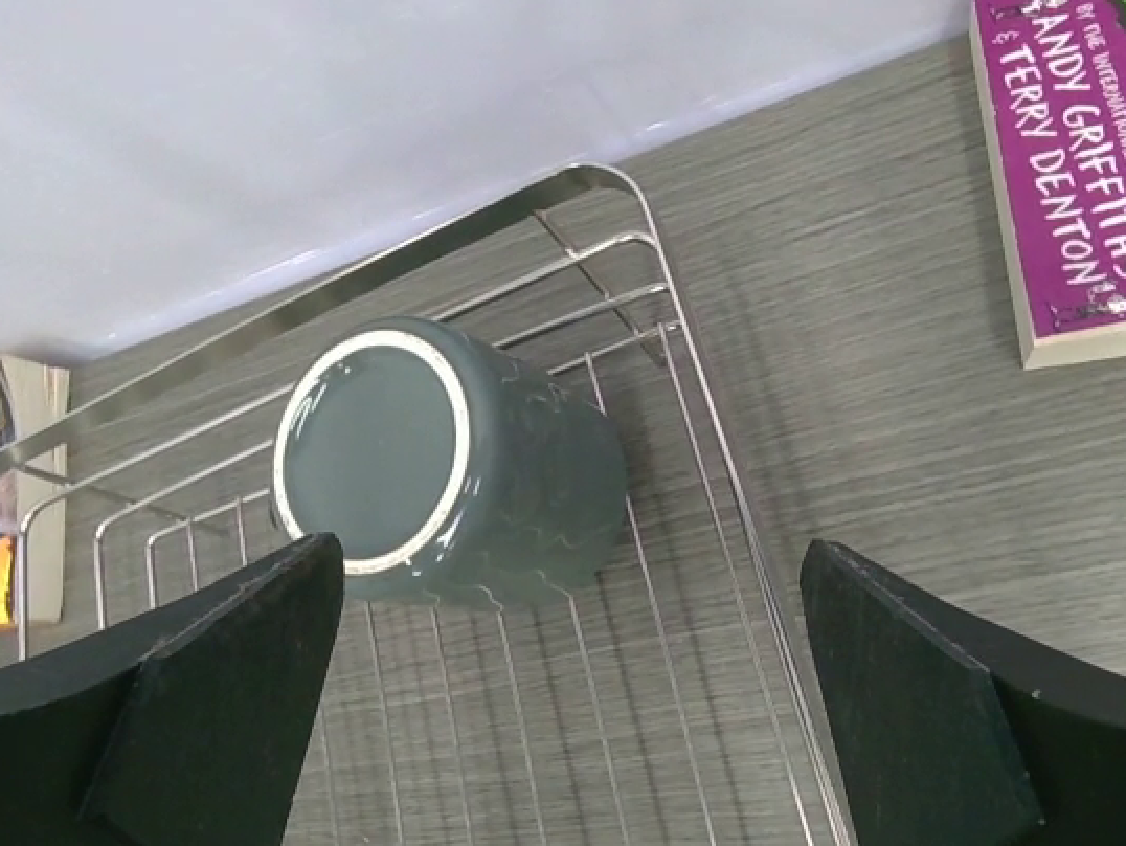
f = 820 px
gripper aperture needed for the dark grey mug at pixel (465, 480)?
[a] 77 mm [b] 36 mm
a

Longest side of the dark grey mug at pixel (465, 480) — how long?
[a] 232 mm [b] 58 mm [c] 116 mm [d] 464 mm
c

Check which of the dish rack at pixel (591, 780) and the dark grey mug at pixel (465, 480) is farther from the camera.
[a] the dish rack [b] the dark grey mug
a

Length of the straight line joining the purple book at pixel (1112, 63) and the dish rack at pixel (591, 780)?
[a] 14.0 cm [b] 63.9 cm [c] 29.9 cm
c

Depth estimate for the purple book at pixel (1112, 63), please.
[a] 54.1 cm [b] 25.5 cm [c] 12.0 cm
b

